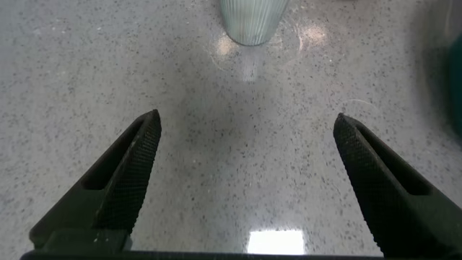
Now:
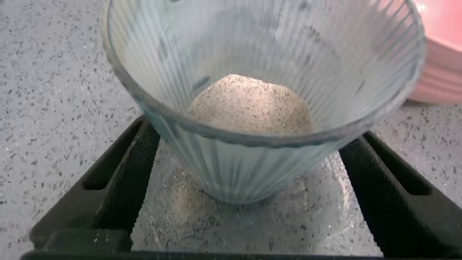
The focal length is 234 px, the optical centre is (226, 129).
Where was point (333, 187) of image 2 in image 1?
[296, 41]
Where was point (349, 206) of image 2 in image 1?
[302, 48]
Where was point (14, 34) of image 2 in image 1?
out of view
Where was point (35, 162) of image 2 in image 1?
[151, 29]
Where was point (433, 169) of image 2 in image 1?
[348, 33]
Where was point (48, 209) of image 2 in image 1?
[163, 49]
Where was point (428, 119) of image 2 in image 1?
[355, 7]
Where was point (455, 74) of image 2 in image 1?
out of view
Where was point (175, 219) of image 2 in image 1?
[221, 53]
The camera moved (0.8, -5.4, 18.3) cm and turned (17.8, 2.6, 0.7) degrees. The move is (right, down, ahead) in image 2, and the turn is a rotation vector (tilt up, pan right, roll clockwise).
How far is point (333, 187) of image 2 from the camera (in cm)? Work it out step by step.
Match in image 1: (296, 41)
Lens distortion: small
Without the rotation = (296, 41) rotated by (-17.8, -2.6, -0.7) degrees = (280, 117)
Parallax in y = 117 − 187 = -70 px
Pixels from centre = 117 − 129 = -12 px
Depth = (focal length × move down − pixels from centre × move ahead) ÷ parallax = (234 × (-5.4) − (-12) × 18.3) ÷ (-70) = (-1263.6 − (-219.6)) ÷ (-70) = -1044 ÷ (-70) = 14.9 cm
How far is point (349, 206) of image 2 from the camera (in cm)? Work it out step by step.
Match in image 1: (302, 48)
Lens distortion: small
Without the rotation = (302, 48) rotated by (-17.8, -2.6, -0.7) degrees = (286, 123)
Parallax in y = 123 − 206 = -83 px
Pixels from centre = 123 − 129 = -6 px
Depth = (focal length × move down − pixels from centre × move ahead) ÷ parallax = (234 × (-5.4) − (-6) × 18.3) ÷ (-83) = (-1263.6 − (-109.8)) ÷ (-83) = -1153.8 ÷ (-83) = 13.9 cm
